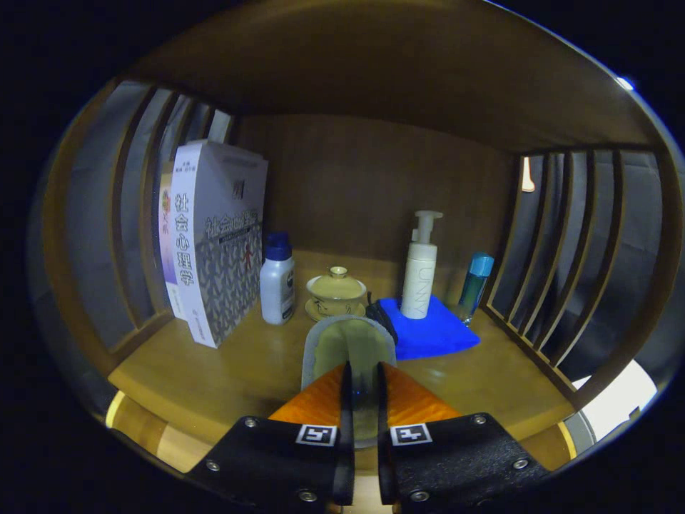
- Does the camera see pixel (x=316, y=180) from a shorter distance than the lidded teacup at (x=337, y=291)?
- no
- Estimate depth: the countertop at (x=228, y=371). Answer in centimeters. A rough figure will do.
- 20cm
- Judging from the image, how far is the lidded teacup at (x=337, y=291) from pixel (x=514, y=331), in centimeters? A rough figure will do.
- 30cm
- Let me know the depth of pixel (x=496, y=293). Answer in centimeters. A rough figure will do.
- 38cm
